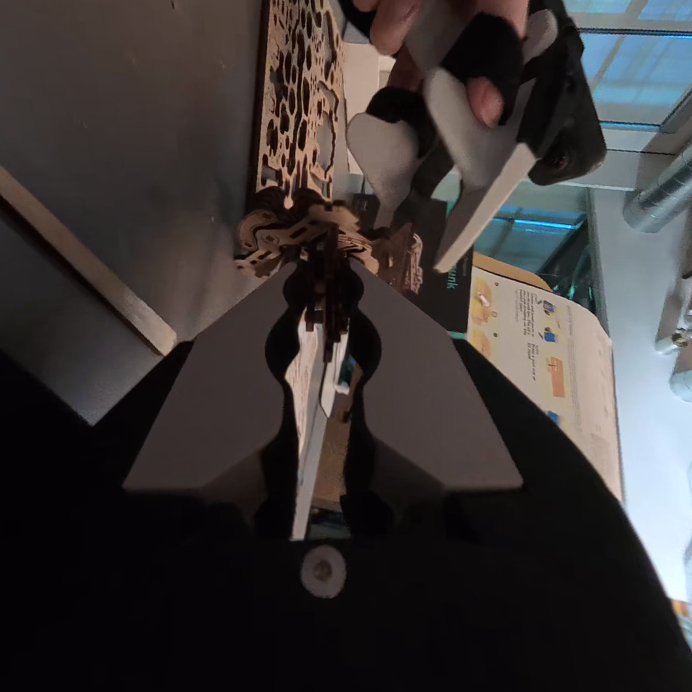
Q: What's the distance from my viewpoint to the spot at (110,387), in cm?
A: 10.7cm
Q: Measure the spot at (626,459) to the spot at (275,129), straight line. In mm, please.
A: 3211mm
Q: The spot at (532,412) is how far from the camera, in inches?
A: 3.2in
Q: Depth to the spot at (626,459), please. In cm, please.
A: 271.3cm
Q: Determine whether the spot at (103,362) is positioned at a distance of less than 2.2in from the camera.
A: Nope
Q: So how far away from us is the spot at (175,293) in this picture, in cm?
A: 13.0cm
